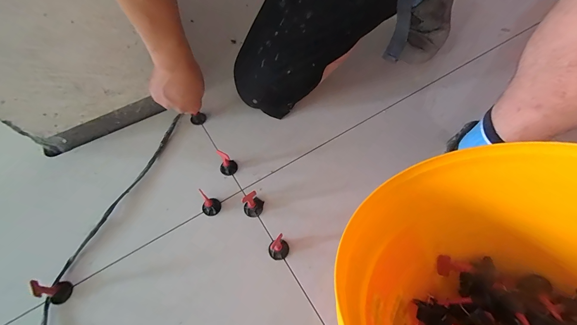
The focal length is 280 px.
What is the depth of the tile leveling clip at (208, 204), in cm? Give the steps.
Opposite edges: (198, 190), (221, 204)
Actual size ~ 4.2 cm
Size in pixels = sqrt((221 - 198)**2 + (204 - 190)**2) = 27 px
Distance = focal length * actual size / size in pixels = 280 * 4.2 / 27 = 43.6 cm
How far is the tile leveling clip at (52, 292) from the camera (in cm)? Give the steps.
Opposite edges: (29, 285), (73, 287)
Actual size ~ 6.0 cm
Size in pixels = sqrt((73 - 29)**2 + (287 - 285)**2) = 44 px
Distance = focal length * actual size / size in pixels = 280 * 6.0 / 44 = 38.2 cm
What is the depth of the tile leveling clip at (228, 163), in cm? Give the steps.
Opposite edges: (221, 151), (226, 175)
Actual size ~ 4.4 cm
Size in pixels = sqrt((226 - 221)**2 + (175 - 151)**2) = 25 px
Distance = focal length * actual size / size in pixels = 280 * 4.4 / 25 = 49.3 cm
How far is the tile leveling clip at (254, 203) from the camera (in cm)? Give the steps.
Opposite edges: (253, 190), (253, 217)
Actual size ~ 4.3 cm
Size in pixels = 217 - 190 = 27 px
Distance = focal length * actual size / size in pixels = 280 * 4.3 / 27 = 44.6 cm
